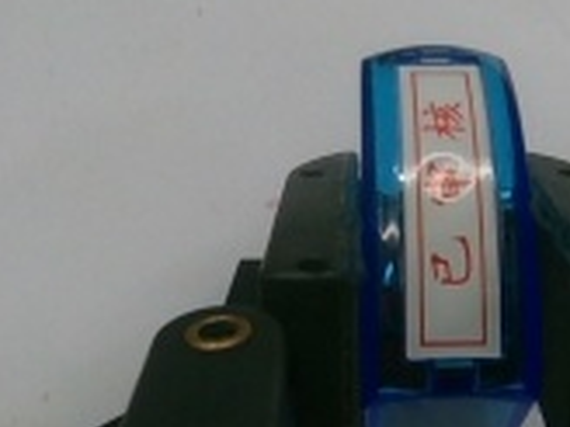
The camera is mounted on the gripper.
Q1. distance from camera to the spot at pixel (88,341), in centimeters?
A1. 16.2 cm

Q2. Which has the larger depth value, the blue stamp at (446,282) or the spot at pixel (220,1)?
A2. The spot at pixel (220,1)

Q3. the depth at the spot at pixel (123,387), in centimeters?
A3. 15.5 cm

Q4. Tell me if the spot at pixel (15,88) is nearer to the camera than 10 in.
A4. Yes

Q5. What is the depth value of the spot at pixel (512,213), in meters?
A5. 0.094 m

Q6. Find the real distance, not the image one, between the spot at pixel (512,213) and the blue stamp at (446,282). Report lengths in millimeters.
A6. 13 mm

